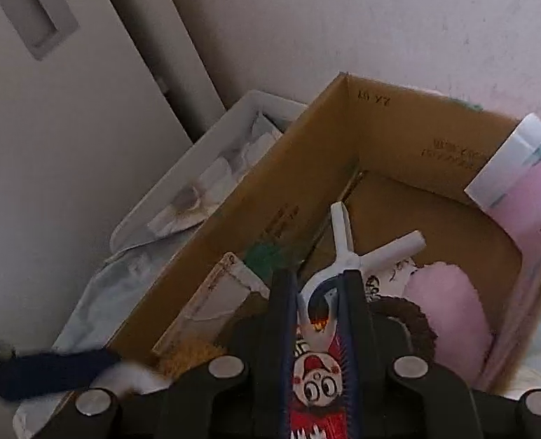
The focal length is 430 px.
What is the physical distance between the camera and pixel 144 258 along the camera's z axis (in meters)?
0.334

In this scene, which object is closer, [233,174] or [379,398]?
[379,398]

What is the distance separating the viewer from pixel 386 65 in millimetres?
260

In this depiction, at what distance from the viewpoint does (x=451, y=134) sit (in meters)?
0.229

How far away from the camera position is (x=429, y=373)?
0.234ft

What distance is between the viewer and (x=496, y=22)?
0.585ft

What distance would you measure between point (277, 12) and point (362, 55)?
0.072 m

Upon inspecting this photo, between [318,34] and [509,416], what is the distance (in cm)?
27.2

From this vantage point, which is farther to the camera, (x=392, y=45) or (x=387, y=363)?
(x=392, y=45)

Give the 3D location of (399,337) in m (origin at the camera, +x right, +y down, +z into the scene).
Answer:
(0.027, 0.026, 0.089)

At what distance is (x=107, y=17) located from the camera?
0.267 meters

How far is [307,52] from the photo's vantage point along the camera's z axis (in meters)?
0.302

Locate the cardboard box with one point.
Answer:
(384,124)

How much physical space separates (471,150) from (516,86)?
4.7 centimetres

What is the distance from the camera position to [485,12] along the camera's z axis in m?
0.179

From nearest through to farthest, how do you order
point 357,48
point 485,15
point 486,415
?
1. point 486,415
2. point 485,15
3. point 357,48

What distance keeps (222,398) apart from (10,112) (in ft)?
0.875

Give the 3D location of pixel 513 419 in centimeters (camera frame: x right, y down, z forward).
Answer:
(4.2, 3.7, 6.2)
